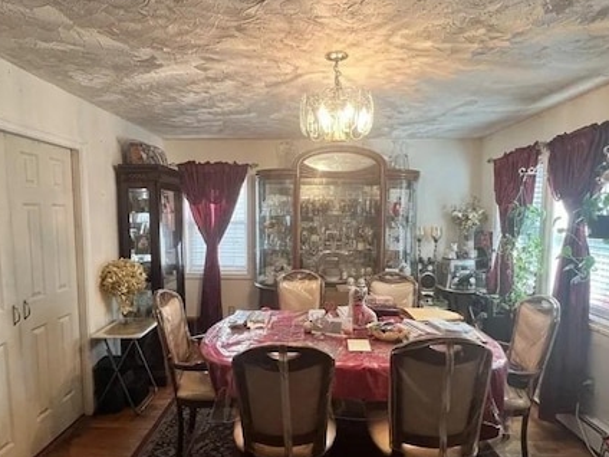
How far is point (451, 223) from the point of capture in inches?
192

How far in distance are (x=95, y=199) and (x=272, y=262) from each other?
2086 mm

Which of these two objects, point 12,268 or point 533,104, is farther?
point 533,104

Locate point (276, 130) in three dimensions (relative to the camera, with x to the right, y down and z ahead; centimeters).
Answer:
(-29, -102, 438)

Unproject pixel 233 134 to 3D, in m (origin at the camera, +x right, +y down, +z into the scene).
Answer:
(-0.78, -1.02, 4.59)

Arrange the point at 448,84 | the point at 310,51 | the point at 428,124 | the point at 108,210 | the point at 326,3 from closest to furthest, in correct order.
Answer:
the point at 326,3 → the point at 310,51 → the point at 448,84 → the point at 108,210 → the point at 428,124

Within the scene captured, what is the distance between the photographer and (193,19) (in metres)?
1.89

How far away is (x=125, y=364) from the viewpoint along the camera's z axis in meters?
3.49

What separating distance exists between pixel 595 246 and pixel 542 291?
67 centimetres

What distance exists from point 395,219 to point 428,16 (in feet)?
9.76

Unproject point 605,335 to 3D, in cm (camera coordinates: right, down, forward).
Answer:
(199, 71, 274)

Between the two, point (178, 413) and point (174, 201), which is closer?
point (178, 413)

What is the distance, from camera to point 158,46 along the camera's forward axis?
2196 mm

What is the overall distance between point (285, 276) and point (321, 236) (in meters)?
1.18

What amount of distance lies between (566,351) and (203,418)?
2.69 m

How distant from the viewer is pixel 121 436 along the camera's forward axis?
2844 millimetres

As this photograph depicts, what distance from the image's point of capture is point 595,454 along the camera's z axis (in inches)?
101

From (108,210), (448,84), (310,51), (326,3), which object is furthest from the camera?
(108,210)

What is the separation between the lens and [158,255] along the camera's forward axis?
382 centimetres

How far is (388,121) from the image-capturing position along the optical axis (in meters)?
4.04

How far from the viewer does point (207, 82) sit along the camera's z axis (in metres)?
2.82

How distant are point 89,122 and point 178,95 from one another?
0.78 metres

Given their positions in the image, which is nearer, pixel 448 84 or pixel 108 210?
pixel 448 84
